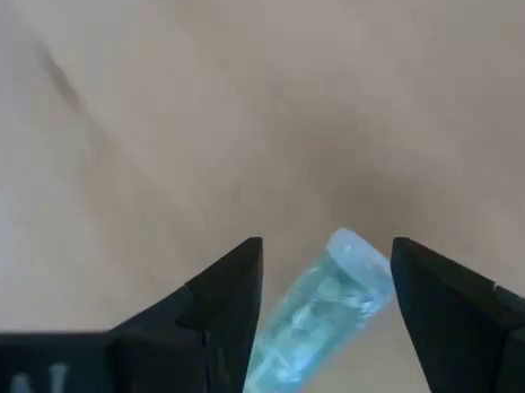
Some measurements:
Query: Please check if the fingers are aligned to the green bottle at 318,308 within 13 mm. Return a boolean.
Result: false
Query: What is the remaining forward travel for the fingers to reach the green bottle at 318,308? (in mm) No need to be exact.
Result: 13 mm along the approach axis.
